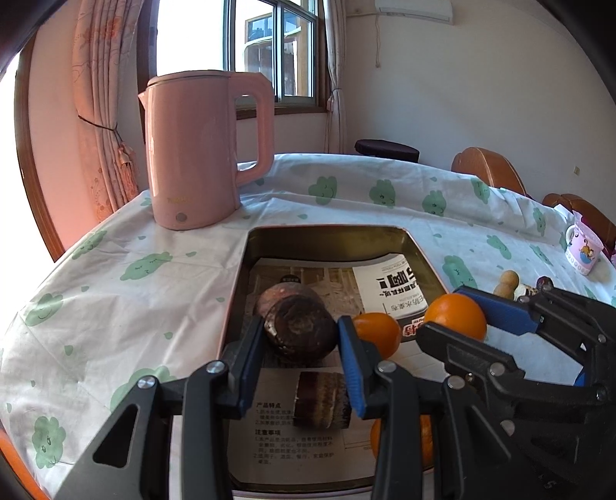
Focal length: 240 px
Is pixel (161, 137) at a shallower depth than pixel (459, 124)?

Yep

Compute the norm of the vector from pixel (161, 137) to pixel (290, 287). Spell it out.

Twenty-five centimetres

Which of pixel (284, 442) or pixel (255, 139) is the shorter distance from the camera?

Pixel (284, 442)

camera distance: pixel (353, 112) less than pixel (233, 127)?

Nope

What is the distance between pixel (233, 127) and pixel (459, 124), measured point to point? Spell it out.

Two hundred forty-seven centimetres

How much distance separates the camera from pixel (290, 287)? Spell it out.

Fourteen centimetres

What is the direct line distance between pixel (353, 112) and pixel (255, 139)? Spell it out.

One hundred thirty-eight centimetres

